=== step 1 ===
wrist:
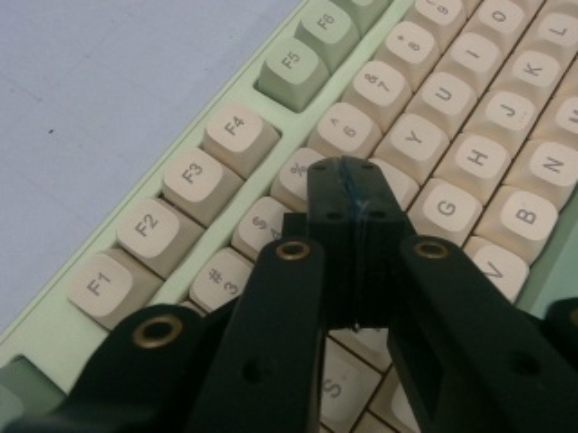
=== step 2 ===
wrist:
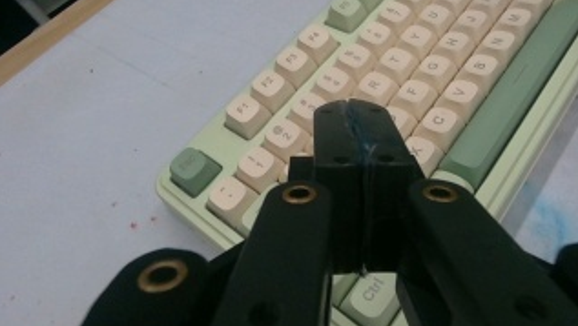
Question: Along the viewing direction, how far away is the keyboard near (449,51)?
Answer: About 190 millimetres.

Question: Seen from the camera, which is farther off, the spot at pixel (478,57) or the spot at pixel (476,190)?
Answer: The spot at pixel (478,57).

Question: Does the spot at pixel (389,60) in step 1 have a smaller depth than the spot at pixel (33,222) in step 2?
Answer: Yes.

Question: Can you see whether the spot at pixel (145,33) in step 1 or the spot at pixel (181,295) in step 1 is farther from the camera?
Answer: The spot at pixel (145,33) in step 1.

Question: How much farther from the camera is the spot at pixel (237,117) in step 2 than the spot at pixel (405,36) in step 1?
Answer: 73 millimetres.

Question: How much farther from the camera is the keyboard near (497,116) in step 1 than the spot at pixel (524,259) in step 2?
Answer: 55 millimetres.

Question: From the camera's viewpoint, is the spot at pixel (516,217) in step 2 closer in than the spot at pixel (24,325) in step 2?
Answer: Yes.

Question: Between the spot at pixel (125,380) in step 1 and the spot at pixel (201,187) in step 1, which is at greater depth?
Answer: The spot at pixel (201,187) in step 1.

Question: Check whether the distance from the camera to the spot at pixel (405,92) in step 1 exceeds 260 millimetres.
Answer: No.

